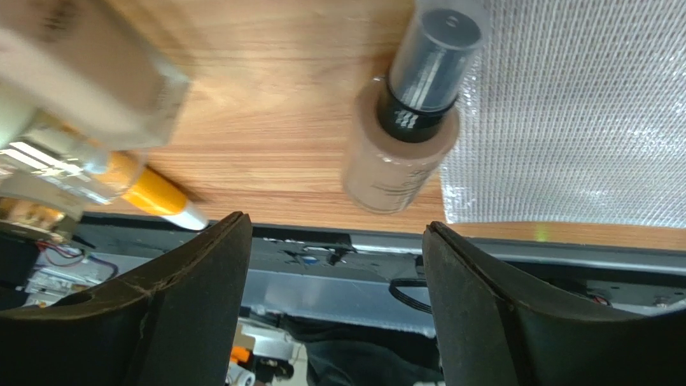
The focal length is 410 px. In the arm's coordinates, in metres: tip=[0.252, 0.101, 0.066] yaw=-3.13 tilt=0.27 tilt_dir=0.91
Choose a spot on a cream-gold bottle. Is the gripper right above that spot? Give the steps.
Cream-gold bottle: at (405, 128)
Going straight down, the gripper lands at: (345, 163)
Gap right in the image ~ 0.019 m
Gap up in the image ~ 0.031 m
Image right, in the arm's axes = (cos(yaw), sin(yaw)) = (cos(-3.13), sin(-3.13)) = (-1.000, -0.012)
Image up, in the arm's axes = (-sin(yaw), cos(yaw)) = (0.012, -1.000)
Move = gap right * image right + gap up * image up = 0.019 * (-1.000, -0.012) + 0.031 * (0.012, -1.000) = (-0.019, -0.031) m
Target = tip + move = (0.252, 0.101) + (-0.019, -0.031) = (0.233, 0.070) m
Length of the move = sqrt((-0.019)**2 + (-0.031)**2) = 0.036 m
Lined up (within 0.02 m)? 0.036 >= 0.02, so no
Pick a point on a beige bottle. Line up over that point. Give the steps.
Beige bottle: at (26, 23)
Going straight down, the gripper lands at: (345, 163)
Gap right in the image ~ -0.093 m
Gap up in the image ~ 0.058 m
Image right, in the arm's axes = (cos(yaw), sin(yaw)) = (cos(-3.13), sin(-3.13)) = (-1.000, -0.012)
Image up, in the arm's axes = (-sin(yaw), cos(yaw)) = (0.012, -1.000)
Move = gap right * image right + gap up * image up = -0.093 * (-1.000, -0.012) + 0.058 * (0.012, -1.000) = (0.094, -0.057) m
Target = tip + move = (0.252, 0.101) + (0.094, -0.057) = (0.346, 0.044) m
Length of the move = sqrt(0.094**2 + (-0.057)**2) = 0.110 m
Lined up before the move (within 0.02 m)? 0.110 >= 0.02, so no
